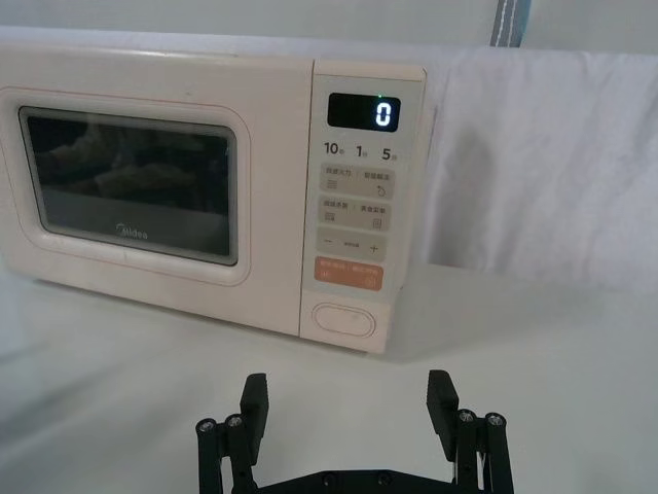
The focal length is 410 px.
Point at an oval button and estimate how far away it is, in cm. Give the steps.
Location: (346, 318)
Edge pixels: (311, 315), (375, 325)
Size in pixels = √((375 - 311)² + (325 - 315)²) = 65 px
Real size ≈ 5.8 cm
Distance = focal length × real size / size in pixels = 410 × 5.8 / 65 = 36.6 cm
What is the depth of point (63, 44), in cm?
33.4
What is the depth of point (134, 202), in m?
0.381
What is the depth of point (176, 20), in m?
0.826
